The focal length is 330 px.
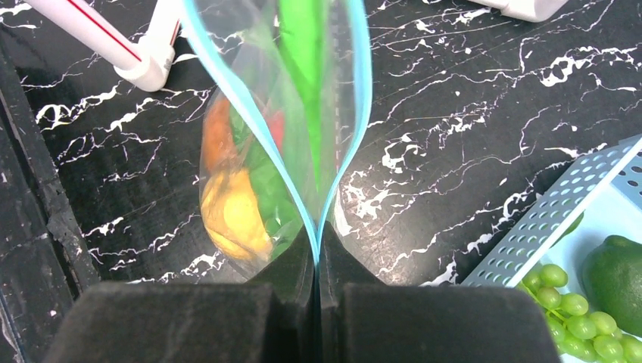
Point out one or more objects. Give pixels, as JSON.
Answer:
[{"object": "teal zipper", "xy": [369, 91]}]

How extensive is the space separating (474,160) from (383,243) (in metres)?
0.127

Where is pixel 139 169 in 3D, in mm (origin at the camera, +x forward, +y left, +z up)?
(337, 188, 16)

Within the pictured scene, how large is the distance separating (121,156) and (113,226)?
0.072m

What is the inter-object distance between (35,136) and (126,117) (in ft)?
0.320

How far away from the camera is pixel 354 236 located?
0.330 meters

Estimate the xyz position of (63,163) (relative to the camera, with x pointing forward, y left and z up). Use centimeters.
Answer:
(33.8, 26.9, 2.2)

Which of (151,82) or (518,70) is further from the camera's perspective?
(518,70)

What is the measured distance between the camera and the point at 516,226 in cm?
31.7

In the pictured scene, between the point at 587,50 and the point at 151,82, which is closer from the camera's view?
the point at 151,82

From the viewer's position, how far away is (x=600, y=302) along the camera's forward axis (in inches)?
11.29

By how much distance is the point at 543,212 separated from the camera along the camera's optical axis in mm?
297

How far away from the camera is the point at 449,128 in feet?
1.113

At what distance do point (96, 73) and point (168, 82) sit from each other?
79 millimetres

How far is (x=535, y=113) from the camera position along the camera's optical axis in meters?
0.340

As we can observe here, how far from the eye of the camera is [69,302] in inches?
12.79

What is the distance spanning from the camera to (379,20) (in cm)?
35.1

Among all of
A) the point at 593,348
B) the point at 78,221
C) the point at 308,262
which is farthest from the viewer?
the point at 78,221
